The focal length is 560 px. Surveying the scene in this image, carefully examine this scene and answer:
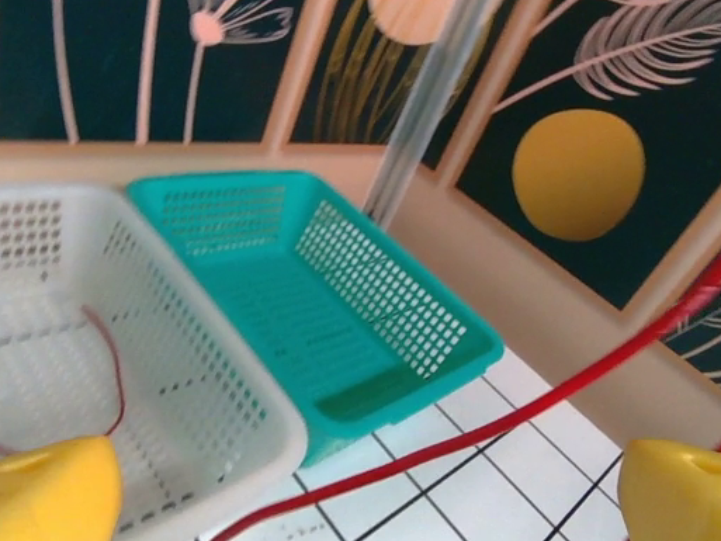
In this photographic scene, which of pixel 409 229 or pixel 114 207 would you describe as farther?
pixel 409 229

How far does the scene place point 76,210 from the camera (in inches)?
20.22

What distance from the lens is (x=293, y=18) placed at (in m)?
0.632

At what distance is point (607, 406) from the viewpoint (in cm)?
75.6

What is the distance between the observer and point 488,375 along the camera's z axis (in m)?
0.695

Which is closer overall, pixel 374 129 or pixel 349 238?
pixel 349 238

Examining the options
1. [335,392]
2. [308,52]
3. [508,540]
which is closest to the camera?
[508,540]

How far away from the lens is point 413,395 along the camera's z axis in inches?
17.97

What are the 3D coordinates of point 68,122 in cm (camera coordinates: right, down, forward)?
(-28.7, -14.5, 54.0)

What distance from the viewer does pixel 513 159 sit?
2.629 feet

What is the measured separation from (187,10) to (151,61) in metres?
0.062

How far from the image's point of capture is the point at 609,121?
2.311 feet

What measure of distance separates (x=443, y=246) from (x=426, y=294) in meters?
0.295

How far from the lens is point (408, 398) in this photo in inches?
17.75

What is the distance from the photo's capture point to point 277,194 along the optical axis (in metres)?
0.696

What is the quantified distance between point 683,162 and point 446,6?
0.383 metres

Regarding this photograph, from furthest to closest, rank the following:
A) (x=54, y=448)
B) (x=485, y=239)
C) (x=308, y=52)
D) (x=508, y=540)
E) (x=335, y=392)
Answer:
(x=485, y=239) → (x=308, y=52) → (x=335, y=392) → (x=508, y=540) → (x=54, y=448)

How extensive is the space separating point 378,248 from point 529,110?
0.313m

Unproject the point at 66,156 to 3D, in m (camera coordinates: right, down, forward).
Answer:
(-0.299, -0.116, 0.559)

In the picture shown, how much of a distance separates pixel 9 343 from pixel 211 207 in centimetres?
24.7

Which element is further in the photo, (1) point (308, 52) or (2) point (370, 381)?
(1) point (308, 52)

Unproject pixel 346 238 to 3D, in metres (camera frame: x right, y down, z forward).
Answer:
(-0.017, -0.040, 0.686)

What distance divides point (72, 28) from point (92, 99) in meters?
0.070
